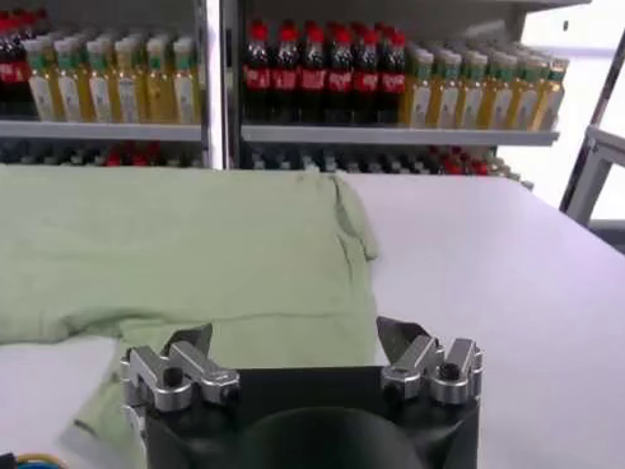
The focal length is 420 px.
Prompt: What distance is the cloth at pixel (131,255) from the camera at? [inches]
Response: Around 16.3 in.

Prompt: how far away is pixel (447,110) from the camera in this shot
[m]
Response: It's about 1.162 m away.

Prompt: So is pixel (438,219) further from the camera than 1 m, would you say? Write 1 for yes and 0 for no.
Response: 0

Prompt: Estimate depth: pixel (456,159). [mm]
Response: I'd say 1337 mm.

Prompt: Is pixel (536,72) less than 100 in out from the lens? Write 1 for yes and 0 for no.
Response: 1

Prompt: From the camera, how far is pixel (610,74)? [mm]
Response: Close to 1067 mm.

